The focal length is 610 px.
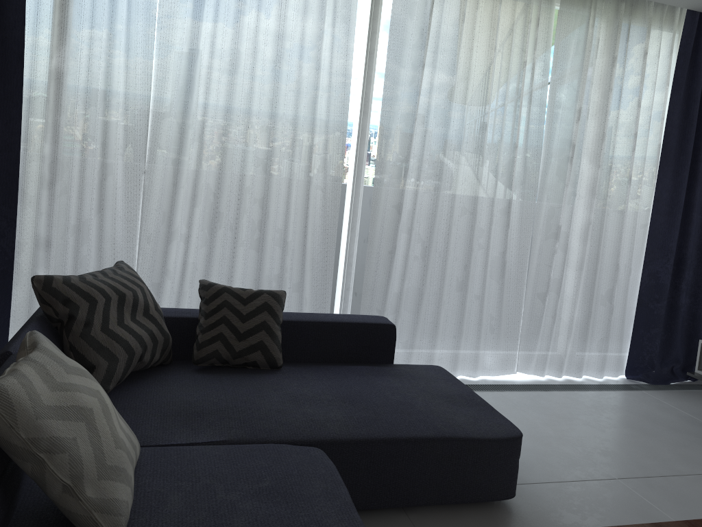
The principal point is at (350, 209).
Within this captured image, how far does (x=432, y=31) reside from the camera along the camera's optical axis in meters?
3.64

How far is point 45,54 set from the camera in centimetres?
313

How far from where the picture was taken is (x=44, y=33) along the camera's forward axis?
3.11m

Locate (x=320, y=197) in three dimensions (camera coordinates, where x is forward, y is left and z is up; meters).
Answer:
(3.57, 0.18, 0.07)

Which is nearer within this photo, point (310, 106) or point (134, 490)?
point (134, 490)

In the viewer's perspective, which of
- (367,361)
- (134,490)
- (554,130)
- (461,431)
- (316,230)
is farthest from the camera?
(554,130)

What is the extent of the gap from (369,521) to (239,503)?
74 centimetres

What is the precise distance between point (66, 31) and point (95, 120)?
0.46 meters

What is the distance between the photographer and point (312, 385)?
253 cm

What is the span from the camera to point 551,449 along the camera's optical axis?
295cm

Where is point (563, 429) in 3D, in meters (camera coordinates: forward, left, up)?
(3.21, -1.12, -1.17)

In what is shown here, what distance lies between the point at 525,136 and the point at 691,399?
2030 mm

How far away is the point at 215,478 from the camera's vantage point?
1736 millimetres

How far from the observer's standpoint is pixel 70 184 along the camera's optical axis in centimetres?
322

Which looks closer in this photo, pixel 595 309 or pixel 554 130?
pixel 554 130

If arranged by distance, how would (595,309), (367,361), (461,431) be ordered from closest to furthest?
(461,431) < (367,361) < (595,309)

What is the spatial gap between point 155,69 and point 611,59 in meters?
2.84

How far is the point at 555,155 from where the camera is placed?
3971 millimetres

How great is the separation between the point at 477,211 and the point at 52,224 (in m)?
2.42

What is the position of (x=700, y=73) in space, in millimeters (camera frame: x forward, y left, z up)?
(4125, -2380, 928)

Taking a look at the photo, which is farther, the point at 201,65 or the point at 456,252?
the point at 456,252

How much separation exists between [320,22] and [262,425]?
2.24 m

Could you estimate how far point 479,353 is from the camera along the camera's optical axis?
388 cm
